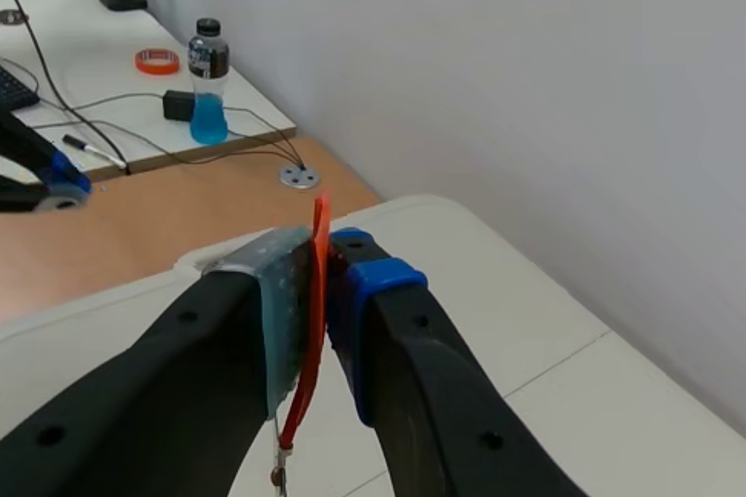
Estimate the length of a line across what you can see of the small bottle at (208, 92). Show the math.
True size ≈ 22.4 cm
Edge pixels: (208, 19), (208, 143)
Size in pixels = 143 - 19 = 124 px
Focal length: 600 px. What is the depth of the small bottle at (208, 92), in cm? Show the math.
Distance from the camera = focal length × true size / size in pixels = 600 × 22.4 / 124 = 108.4 cm
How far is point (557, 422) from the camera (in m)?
0.51
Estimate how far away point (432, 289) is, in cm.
61.4
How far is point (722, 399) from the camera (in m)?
0.68
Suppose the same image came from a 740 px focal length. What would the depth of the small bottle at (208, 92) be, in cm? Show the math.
Distance from the camera = focal length × true size / size in pixels = 740 × 22.4 / 124 = 133.7 cm
